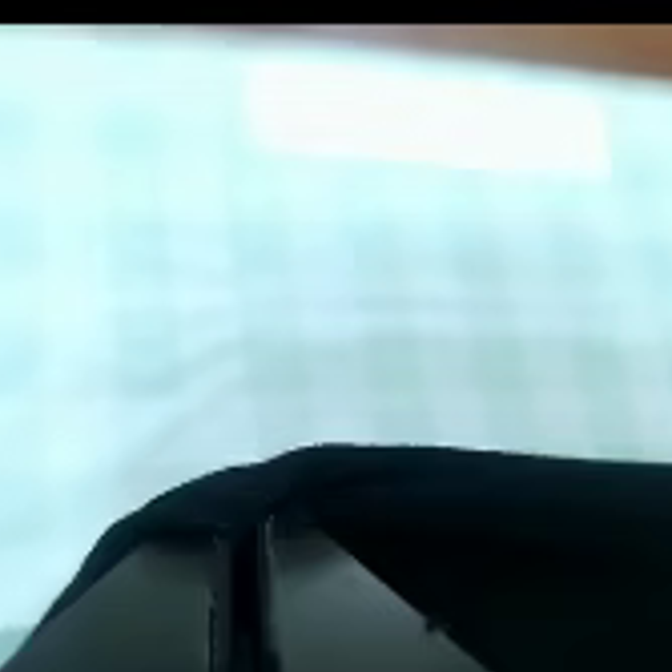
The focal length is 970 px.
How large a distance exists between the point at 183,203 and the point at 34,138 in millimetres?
92

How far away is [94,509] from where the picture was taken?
1.590 feet

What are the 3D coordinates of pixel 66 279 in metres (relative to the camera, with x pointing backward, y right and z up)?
(-0.524, -0.148, 0.031)

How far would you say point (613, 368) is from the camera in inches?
25.62

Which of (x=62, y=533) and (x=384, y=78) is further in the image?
(x=384, y=78)

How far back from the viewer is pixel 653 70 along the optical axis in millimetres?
755

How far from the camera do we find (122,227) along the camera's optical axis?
0.55 meters

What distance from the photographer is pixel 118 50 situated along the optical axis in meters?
0.58

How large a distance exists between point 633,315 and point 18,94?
16.58 inches

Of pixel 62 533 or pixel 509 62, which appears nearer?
pixel 62 533

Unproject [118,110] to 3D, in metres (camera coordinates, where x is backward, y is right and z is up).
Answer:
(-0.568, -0.128, 0.133)

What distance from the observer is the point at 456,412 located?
59.3cm

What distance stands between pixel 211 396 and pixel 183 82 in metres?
0.20

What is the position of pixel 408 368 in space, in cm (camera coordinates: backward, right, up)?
(-59.0, 4.4, -2.0)

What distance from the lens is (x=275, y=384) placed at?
21.72 inches

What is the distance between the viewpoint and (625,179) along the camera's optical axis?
71.0 cm

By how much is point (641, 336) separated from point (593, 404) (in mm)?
69

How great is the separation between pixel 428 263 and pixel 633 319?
0.506 feet

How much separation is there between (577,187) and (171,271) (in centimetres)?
30.3

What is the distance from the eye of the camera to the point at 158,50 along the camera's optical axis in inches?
23.32
